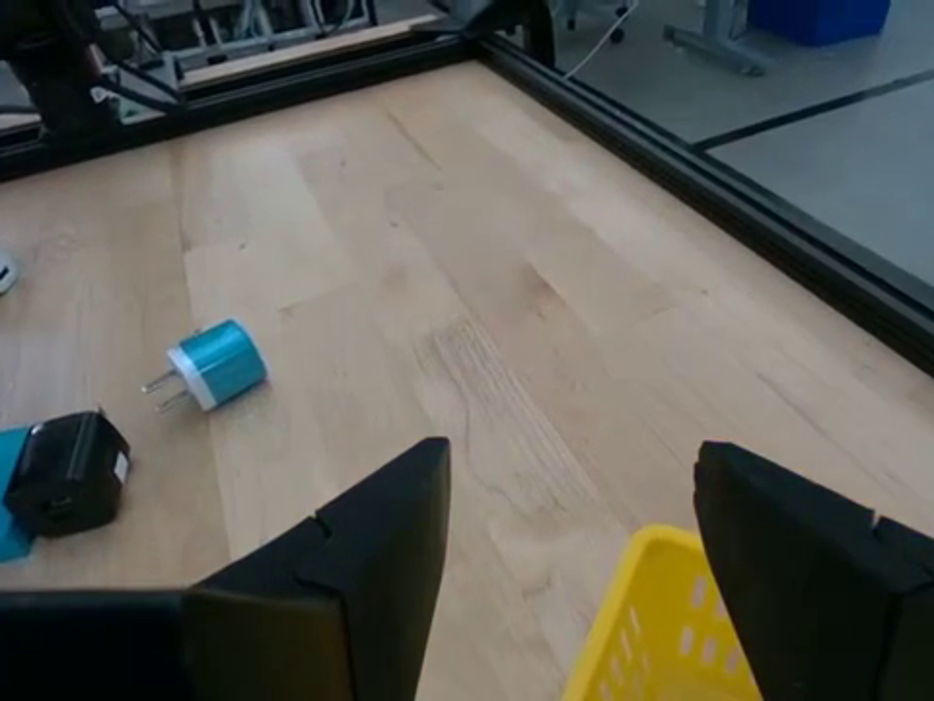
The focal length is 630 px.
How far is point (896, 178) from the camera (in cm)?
205.9
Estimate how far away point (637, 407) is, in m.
0.28
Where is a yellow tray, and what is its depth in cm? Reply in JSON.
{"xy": [664, 653], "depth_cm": 18.7}
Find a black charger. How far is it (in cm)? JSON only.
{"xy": [63, 497], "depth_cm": 24.6}
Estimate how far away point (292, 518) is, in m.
0.26
